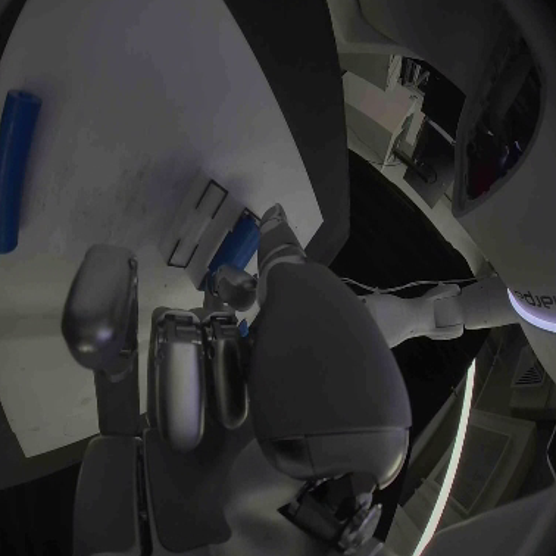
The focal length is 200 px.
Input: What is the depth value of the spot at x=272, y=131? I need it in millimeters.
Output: 143 millimeters
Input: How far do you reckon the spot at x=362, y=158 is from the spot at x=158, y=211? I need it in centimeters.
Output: 162 centimeters
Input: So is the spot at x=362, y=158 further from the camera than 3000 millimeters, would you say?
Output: no
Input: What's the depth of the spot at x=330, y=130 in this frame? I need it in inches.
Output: 8 inches
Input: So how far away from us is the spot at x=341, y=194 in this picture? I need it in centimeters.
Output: 37 centimeters
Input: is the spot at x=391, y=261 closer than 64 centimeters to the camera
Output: no
